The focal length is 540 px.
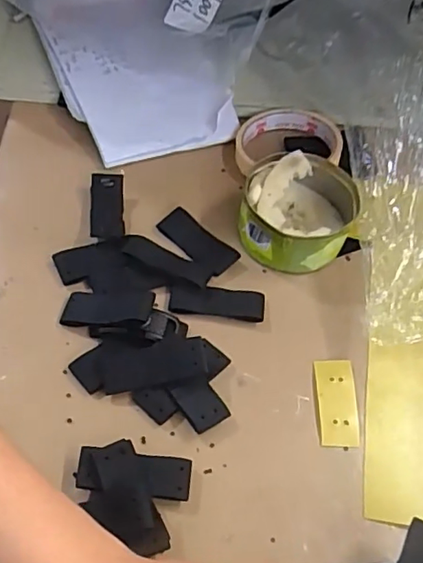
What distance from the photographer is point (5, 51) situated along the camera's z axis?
523 millimetres

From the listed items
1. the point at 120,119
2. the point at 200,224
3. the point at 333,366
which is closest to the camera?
the point at 333,366

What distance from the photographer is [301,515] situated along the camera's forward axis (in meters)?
0.312

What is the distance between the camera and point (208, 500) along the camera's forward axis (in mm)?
310

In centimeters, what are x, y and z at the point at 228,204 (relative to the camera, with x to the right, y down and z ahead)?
(1.3, -5.9, 46.8)

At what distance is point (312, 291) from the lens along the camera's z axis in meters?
0.417

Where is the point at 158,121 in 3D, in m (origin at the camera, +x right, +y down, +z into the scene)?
(-0.046, -0.128, 0.485)

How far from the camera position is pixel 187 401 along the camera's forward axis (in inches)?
13.25

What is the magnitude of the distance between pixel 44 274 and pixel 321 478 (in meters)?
0.238

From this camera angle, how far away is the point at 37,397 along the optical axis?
33.8 cm

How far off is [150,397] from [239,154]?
0.243 m

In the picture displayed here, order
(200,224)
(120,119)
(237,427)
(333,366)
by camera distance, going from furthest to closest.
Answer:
(120,119)
(200,224)
(333,366)
(237,427)

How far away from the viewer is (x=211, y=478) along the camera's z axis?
0.318 m

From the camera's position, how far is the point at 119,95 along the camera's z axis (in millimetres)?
508

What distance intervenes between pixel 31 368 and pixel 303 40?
0.388m

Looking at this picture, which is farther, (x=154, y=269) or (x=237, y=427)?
(x=154, y=269)

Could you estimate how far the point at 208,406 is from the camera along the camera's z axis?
335 millimetres

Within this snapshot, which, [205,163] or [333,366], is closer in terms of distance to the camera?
[333,366]

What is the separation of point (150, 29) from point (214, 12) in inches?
2.39

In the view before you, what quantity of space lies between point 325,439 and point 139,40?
398 millimetres

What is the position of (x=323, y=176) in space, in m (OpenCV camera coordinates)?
(0.087, -0.078, 0.456)

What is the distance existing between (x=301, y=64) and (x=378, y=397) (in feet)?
1.061
